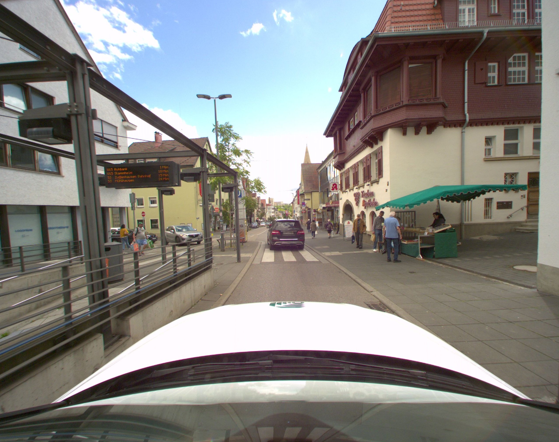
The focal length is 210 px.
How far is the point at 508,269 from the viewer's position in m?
5.45

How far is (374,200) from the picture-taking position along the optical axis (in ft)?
37.3

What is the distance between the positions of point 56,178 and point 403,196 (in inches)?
642

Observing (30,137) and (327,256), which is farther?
(327,256)

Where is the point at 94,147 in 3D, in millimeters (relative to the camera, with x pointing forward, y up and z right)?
(2217, 740, -1887)

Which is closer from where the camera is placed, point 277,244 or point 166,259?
point 166,259

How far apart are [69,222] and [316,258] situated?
13371mm

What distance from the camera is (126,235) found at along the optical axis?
14.7 meters

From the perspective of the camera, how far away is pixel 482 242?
340 inches

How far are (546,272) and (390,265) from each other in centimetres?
339

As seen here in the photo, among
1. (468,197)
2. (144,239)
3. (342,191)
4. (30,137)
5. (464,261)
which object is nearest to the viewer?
(30,137)

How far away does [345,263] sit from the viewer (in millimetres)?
7563

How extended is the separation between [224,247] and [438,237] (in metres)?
10.5

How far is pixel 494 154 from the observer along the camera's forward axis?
31.3 feet

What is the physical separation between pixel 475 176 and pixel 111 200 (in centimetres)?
2054

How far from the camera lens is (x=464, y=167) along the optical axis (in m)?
9.52

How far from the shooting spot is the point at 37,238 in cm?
1037

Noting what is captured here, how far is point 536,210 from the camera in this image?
3.95 meters

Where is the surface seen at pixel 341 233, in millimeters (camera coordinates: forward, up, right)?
(18589, -1133, 5502)

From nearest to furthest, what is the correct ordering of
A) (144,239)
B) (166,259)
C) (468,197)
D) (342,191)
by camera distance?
(166,259) → (468,197) → (144,239) → (342,191)

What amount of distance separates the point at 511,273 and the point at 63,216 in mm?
18411

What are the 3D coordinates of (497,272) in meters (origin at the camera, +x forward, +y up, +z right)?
(5.25, -1.29, 5.52)

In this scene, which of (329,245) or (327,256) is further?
(329,245)
